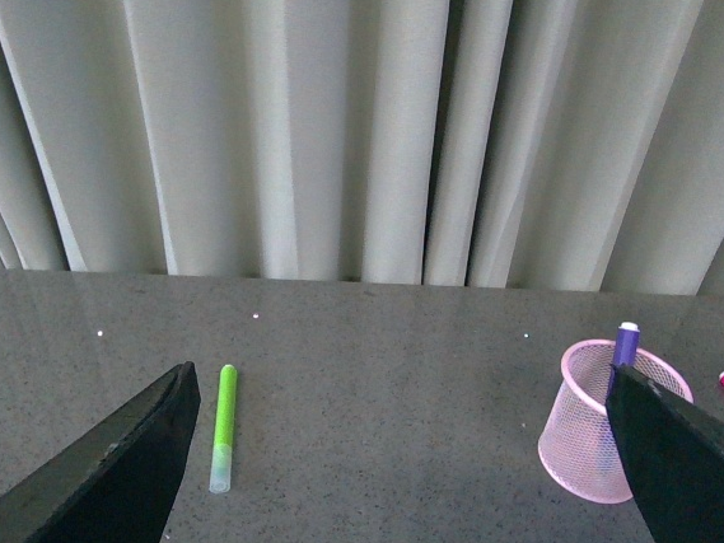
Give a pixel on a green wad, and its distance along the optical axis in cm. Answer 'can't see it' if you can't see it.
can't see it
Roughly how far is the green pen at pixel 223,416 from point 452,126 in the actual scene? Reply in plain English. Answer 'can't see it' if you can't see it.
They're about 38.2 cm apart.
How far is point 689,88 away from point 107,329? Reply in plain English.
They're about 70.2 cm apart.
